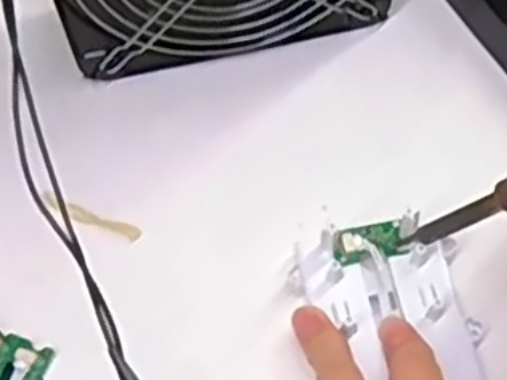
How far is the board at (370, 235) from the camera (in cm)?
37.0
